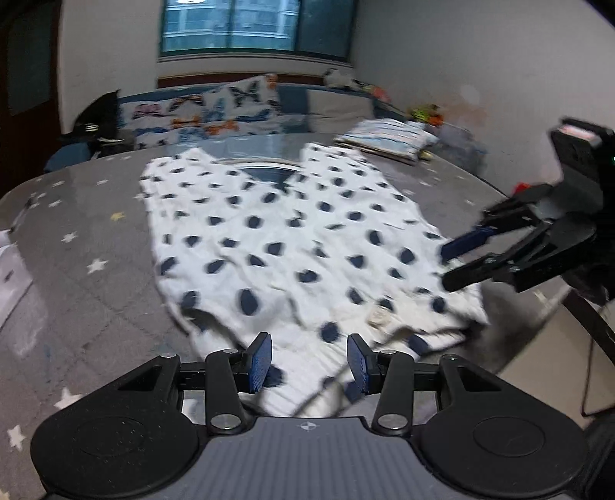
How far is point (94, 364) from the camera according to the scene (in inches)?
6.51

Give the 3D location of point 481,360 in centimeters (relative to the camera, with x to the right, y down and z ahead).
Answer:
(15.4, 8.1, 21.6)

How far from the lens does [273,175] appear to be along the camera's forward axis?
460 mm

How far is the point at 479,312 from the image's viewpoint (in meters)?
0.237

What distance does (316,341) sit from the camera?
0.203 metres

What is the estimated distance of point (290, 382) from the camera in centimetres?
17.3

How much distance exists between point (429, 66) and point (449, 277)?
98.43 inches

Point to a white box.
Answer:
[9, 277]

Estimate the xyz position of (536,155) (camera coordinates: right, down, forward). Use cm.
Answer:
(146.5, -73.6, 130.8)

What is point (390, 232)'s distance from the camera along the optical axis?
1.109ft

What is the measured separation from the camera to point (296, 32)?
2208mm

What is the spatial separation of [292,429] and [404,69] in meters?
2.867

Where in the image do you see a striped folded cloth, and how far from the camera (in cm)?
[388, 139], 62.2 cm

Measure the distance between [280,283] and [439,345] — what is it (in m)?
0.145

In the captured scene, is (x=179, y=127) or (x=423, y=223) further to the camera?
(x=179, y=127)

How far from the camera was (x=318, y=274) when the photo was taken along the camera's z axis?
26.2 centimetres

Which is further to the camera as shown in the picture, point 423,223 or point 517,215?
point 423,223

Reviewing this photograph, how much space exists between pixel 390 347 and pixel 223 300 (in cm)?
13.5

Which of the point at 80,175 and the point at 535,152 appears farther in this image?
the point at 535,152

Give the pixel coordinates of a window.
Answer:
(250, 27)

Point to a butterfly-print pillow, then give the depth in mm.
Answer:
(215, 112), 1654 mm
